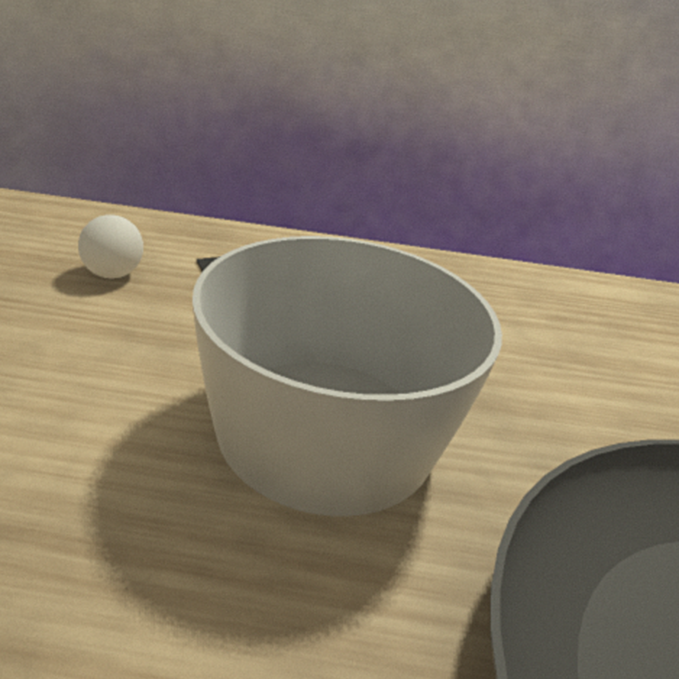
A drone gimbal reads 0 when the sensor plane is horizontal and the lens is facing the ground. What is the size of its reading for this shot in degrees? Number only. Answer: 57
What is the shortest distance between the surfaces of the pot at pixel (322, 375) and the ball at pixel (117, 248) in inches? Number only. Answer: 5
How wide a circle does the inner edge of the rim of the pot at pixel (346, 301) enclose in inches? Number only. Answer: 5
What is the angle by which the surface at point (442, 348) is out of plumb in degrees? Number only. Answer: 10
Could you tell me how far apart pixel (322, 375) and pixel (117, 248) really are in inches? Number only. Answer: 6
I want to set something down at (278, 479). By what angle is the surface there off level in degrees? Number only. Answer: 78
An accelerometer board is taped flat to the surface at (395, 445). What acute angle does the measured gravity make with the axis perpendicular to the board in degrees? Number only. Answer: 81
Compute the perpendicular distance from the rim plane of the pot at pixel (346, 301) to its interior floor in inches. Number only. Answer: 3
